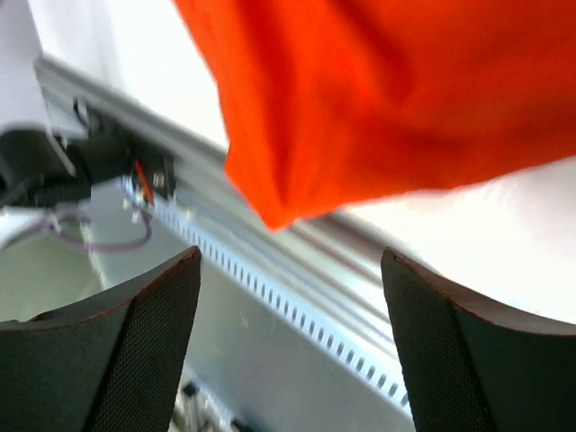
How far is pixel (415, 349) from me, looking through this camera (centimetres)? Approximately 10.6 cm
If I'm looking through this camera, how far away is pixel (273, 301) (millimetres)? Approximately 381 mm
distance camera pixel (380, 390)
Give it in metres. Approximately 0.317 m
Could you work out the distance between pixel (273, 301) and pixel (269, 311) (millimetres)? Approximately 19 mm
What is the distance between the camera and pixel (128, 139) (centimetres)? Approximately 44.8 cm
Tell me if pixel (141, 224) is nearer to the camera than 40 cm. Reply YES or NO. NO
